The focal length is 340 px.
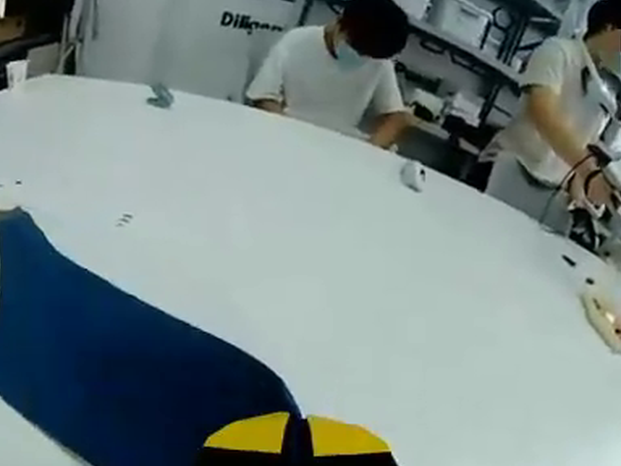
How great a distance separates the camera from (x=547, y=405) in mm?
206

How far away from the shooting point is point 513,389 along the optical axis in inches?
8.87

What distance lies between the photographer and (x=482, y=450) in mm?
181

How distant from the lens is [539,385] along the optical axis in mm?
224

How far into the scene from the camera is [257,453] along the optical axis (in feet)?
0.25

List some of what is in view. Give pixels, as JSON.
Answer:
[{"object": "white table", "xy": [397, 292]}, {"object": "blue sleeve", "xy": [115, 371]}]

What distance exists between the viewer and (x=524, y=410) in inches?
8.10
